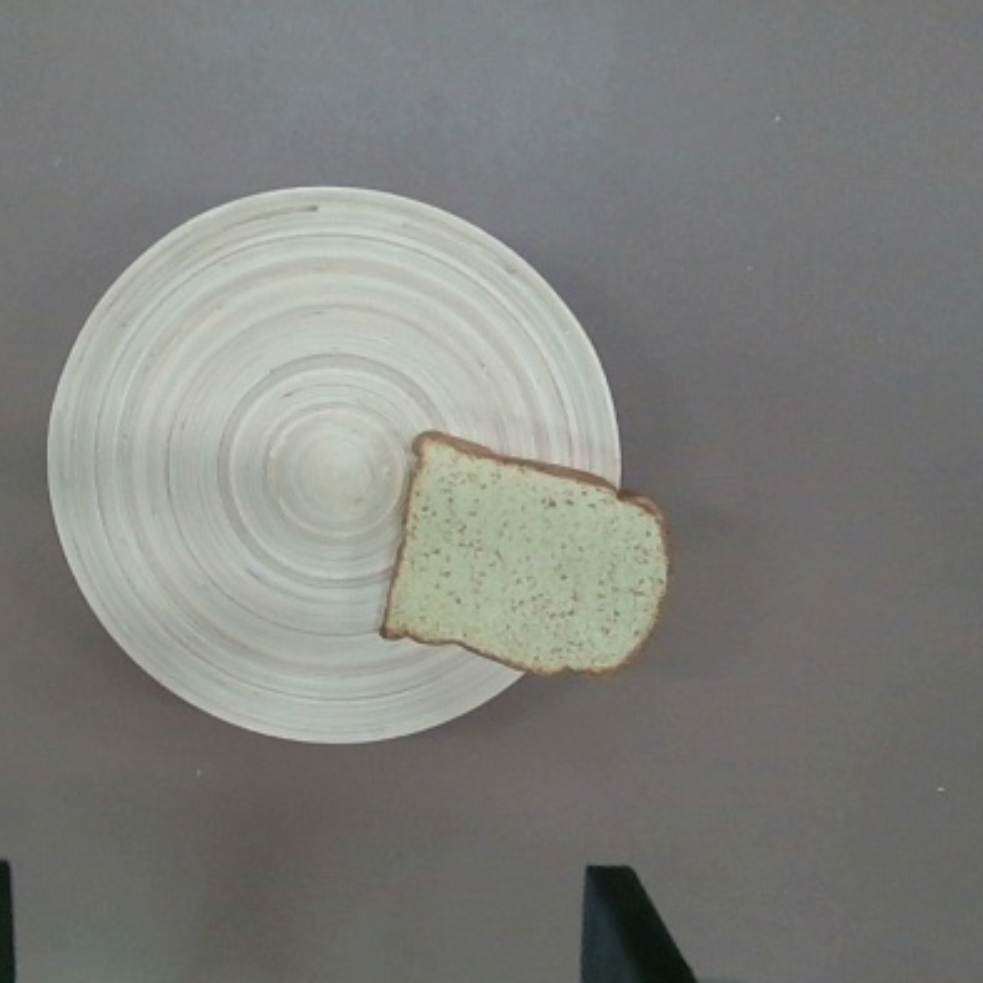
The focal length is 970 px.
- Is the breadth of the bread smaller than 30 centimetres?
- Yes.
- Quick one: depth of the plate?
- About 53.6 centimetres.
